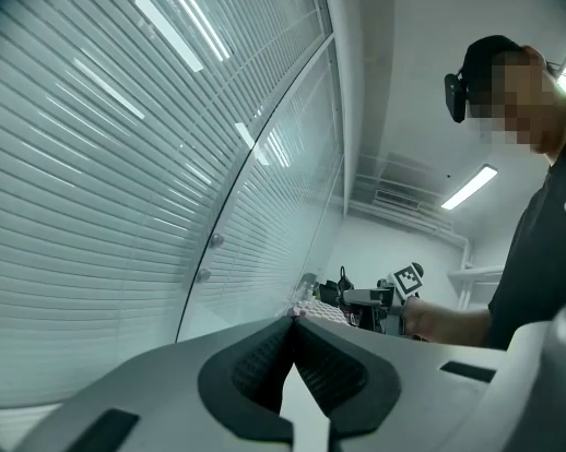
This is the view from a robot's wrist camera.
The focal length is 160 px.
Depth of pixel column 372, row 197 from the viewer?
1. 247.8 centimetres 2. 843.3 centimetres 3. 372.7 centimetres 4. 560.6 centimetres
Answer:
3
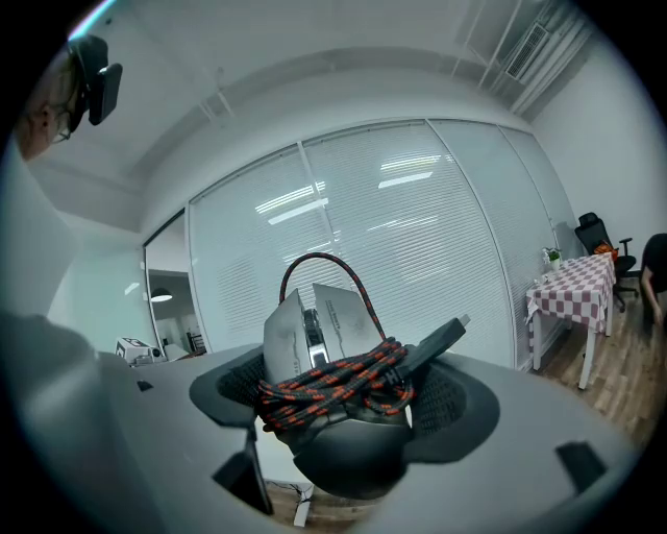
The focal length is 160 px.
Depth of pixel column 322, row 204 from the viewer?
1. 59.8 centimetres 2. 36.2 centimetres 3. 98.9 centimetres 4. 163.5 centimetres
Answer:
3
